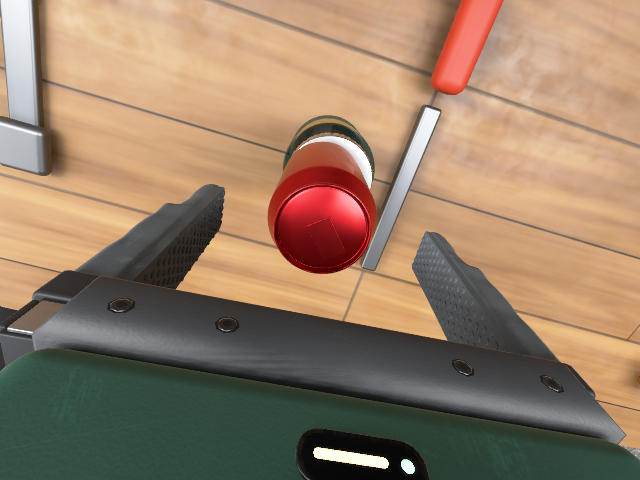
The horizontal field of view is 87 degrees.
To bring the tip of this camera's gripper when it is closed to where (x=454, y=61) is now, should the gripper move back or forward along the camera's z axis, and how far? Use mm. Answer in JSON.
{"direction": "forward", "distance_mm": 146}

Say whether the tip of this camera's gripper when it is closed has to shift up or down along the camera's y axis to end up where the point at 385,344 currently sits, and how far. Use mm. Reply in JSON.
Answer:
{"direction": "down", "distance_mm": 29}

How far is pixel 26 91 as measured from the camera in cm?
37.5

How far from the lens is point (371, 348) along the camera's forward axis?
0.231 ft

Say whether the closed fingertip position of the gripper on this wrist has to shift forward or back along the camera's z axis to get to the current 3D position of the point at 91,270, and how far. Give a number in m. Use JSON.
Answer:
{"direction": "back", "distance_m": 0.096}

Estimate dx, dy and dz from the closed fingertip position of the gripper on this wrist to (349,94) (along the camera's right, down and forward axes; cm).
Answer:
(3.2, -16.2, 19.9)

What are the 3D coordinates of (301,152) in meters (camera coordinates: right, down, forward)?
(-0.014, -0.064, 0.245)

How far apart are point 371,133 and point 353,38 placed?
102 mm

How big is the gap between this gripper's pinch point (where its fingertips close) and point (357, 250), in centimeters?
2.5

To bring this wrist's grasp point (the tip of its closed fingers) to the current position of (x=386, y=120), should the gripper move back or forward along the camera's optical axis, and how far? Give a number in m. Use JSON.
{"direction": "forward", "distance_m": 0.211}

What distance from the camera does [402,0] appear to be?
13.68 inches

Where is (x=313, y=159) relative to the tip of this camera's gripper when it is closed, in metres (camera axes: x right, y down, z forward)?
(-0.006, -0.043, 0.019)

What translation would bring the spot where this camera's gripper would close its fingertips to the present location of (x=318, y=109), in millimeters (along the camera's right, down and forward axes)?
(-3, -147, 206)

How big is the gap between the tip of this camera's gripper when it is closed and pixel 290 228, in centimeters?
1.8

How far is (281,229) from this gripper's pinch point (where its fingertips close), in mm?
23

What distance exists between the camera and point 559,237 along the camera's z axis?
458 millimetres

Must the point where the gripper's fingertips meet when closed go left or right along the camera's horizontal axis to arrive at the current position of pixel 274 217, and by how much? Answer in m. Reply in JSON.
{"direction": "left", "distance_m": 0.027}

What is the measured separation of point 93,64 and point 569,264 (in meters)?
0.659

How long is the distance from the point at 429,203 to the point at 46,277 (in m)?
0.558

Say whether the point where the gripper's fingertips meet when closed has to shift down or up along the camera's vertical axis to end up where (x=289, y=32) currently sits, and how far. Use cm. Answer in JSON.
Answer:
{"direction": "up", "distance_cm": 21.8}
